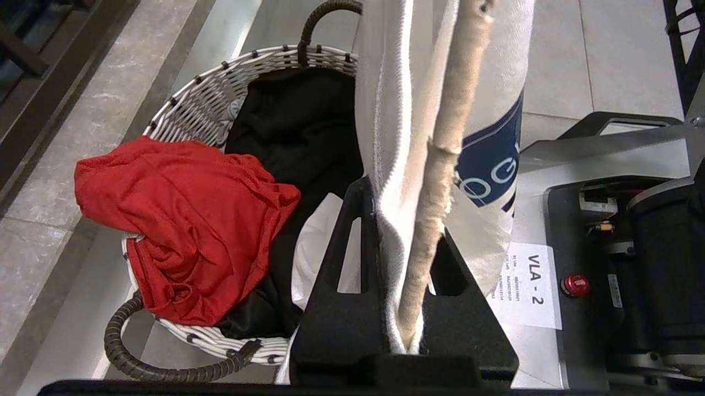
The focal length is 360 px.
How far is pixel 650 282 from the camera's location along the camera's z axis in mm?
367

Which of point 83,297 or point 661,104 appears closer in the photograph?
point 83,297

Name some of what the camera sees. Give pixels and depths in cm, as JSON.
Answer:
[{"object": "red garment", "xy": [188, 219], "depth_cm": 34.3}, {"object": "red button", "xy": [574, 285], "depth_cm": 43.7}, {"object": "laundry basket", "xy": [204, 104], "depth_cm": 47.4}, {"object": "white label", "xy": [528, 286], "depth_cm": 43.8}, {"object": "black garment", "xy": [297, 132], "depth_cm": 43.7}]

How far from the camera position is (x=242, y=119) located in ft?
1.482

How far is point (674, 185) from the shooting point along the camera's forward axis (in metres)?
0.352

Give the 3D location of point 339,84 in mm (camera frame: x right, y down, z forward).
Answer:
(-17, -148, 451)

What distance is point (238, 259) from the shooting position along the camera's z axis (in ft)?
1.151

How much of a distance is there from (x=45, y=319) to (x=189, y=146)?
10.53 inches

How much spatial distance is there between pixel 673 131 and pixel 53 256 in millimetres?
852

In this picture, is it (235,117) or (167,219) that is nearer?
(167,219)

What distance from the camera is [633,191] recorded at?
0.546m

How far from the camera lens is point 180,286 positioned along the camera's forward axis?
353 mm

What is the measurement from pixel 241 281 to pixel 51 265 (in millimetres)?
245

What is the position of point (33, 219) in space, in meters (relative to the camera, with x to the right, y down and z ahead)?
(-0.389, 0.022, 0.434)

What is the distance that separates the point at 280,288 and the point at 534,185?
0.371 metres

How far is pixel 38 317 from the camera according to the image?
0.404 meters

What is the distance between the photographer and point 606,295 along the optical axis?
0.446 m

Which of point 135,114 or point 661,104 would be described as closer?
point 135,114
